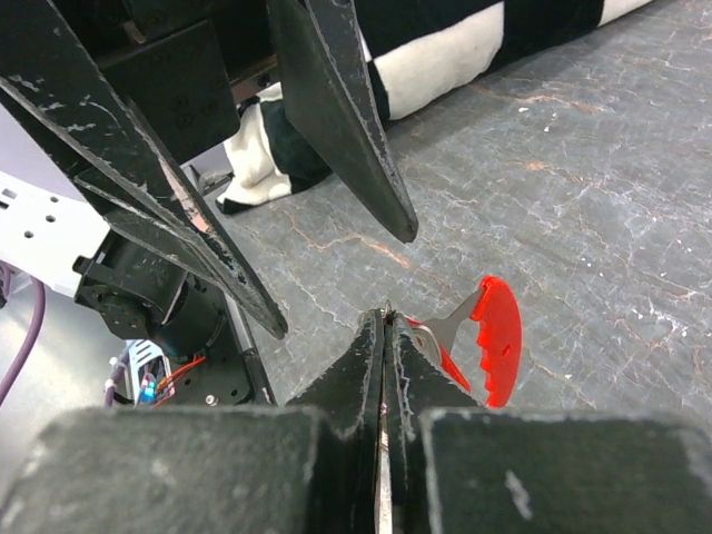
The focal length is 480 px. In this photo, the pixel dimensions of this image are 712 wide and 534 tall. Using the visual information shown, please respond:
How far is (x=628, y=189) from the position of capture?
423 millimetres

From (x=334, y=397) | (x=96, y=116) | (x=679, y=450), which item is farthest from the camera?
(x=96, y=116)

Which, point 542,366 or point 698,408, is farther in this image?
point 542,366

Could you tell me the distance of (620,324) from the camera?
0.355 metres

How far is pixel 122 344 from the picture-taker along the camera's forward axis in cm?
53.6

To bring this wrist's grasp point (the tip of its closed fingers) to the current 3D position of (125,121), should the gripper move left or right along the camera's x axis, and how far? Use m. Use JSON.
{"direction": "left", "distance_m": 0.065}

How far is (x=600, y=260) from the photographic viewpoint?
0.392 meters

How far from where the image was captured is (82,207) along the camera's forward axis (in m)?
0.391

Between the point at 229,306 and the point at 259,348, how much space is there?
0.221ft

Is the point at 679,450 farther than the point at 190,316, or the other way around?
the point at 190,316

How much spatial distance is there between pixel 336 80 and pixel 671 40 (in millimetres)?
560

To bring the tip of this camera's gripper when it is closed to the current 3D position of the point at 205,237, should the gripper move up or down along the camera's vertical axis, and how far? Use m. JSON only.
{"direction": "up", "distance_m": 0.025}

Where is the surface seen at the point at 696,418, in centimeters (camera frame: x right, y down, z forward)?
(22.6, 10.1, 30.0)

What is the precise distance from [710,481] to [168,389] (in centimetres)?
49.3

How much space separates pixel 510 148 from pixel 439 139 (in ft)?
0.280

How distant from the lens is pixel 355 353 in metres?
0.108

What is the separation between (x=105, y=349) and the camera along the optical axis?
54.0cm

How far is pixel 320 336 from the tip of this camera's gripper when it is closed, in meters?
0.308

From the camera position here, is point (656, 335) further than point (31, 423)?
No

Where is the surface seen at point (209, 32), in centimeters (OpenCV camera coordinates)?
(-4.5, -7.2, 15.1)

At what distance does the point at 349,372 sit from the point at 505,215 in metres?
0.395

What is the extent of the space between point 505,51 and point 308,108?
466 mm

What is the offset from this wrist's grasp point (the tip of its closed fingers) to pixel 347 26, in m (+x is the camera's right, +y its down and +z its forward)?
(-0.012, -0.088, -0.008)

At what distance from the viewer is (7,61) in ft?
0.344

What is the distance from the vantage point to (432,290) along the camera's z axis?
435 millimetres

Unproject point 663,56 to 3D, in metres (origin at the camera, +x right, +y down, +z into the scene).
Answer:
(0.341, -0.234, 0.507)

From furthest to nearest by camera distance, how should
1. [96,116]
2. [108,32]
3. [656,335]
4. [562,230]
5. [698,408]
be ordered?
[562,230] > [656,335] > [698,408] > [108,32] > [96,116]
